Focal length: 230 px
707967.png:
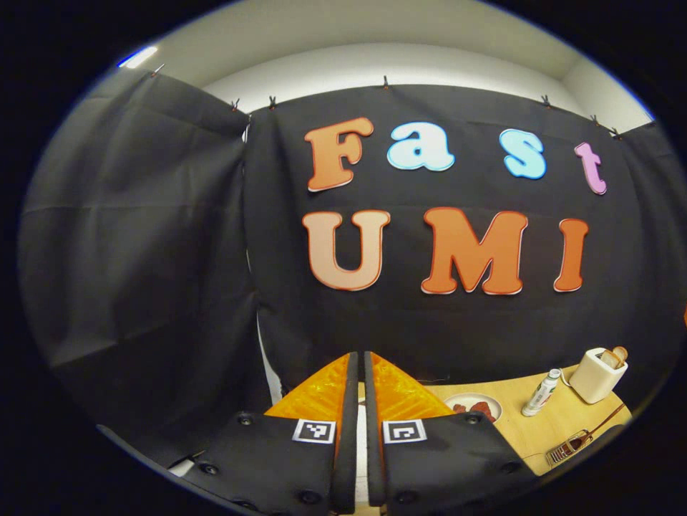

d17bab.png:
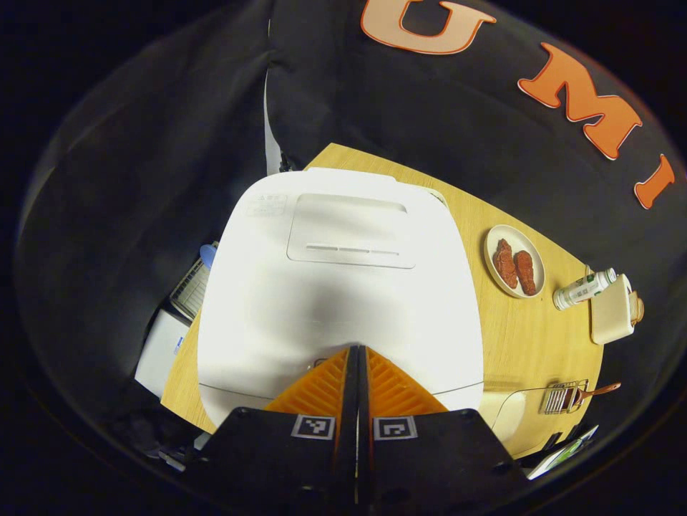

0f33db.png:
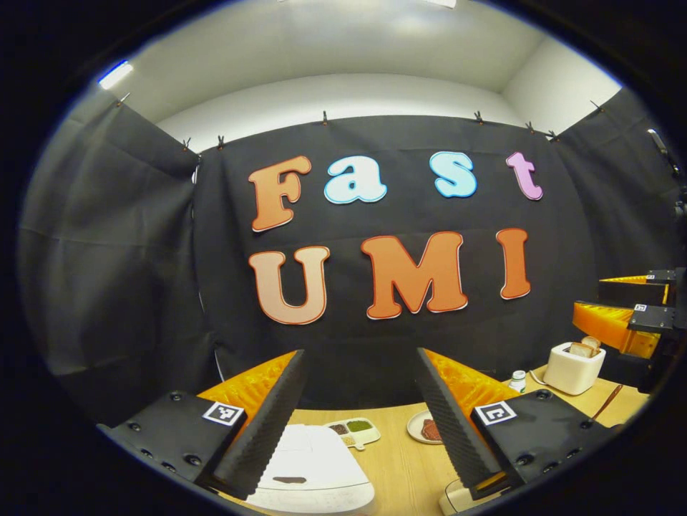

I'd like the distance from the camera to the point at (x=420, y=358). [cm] 12.9 centimetres
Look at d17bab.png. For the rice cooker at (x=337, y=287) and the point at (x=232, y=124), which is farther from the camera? the point at (x=232, y=124)
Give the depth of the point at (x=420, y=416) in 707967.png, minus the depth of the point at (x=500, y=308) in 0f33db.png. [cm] -58.3 centimetres
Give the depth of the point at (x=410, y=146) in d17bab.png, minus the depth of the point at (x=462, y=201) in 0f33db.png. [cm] -15.5 centimetres
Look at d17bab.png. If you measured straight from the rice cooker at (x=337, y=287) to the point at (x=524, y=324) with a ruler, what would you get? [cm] 45.8 centimetres
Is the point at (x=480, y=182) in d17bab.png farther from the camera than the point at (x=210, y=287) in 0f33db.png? no
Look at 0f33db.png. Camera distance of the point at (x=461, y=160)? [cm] 75.4 centimetres
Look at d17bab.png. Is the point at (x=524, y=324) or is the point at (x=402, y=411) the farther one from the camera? the point at (x=524, y=324)
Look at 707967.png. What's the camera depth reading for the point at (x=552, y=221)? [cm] 52.1 centimetres
